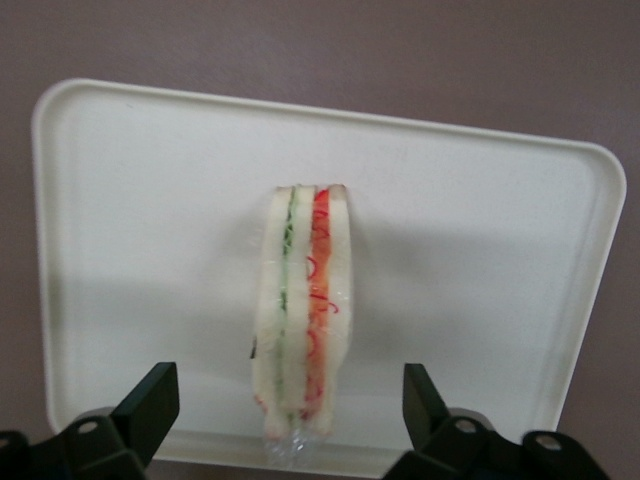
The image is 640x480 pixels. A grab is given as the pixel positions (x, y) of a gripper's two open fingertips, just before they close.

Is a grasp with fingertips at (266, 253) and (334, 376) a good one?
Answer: No

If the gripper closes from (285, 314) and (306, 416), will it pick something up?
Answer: No

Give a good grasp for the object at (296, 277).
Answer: [[242, 302], [365, 314]]

